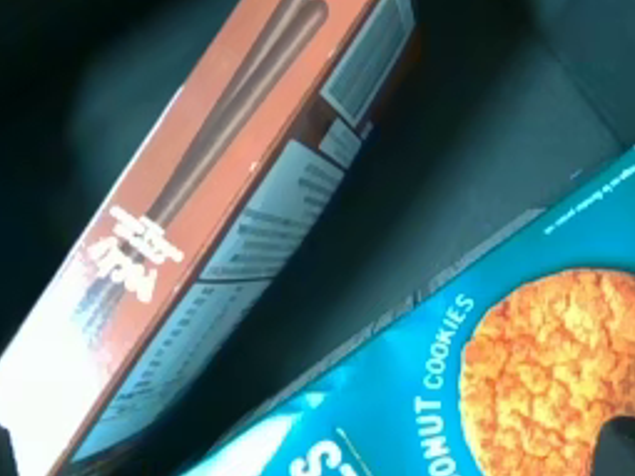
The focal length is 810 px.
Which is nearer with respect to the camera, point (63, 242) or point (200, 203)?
point (200, 203)

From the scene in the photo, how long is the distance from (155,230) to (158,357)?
3.1cm

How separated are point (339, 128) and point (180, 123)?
4.2 cm

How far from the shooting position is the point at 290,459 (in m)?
0.190

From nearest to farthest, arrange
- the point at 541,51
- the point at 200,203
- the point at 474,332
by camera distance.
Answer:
1. the point at 200,203
2. the point at 474,332
3. the point at 541,51

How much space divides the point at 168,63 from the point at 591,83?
118 millimetres

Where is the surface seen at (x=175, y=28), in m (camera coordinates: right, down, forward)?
(-0.042, -0.062, 0.233)

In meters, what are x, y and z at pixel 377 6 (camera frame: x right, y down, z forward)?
(0.012, -0.047, 0.160)

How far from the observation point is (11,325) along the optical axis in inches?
9.47

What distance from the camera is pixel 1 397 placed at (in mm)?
171

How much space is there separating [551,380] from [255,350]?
0.282 feet

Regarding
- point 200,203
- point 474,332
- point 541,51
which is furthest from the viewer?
point 541,51

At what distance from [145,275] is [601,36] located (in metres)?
0.114

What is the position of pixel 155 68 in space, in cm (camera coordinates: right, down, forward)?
(-4.8, -5.0, 23.5)

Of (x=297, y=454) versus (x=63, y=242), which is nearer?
(x=297, y=454)

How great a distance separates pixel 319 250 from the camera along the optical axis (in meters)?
0.230

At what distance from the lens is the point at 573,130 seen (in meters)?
0.220

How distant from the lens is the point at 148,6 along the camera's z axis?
0.231m

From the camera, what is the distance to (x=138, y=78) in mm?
235

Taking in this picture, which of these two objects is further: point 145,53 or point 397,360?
point 145,53

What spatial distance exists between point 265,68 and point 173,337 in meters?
0.062

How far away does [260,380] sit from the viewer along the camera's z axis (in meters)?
0.232

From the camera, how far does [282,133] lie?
162 millimetres
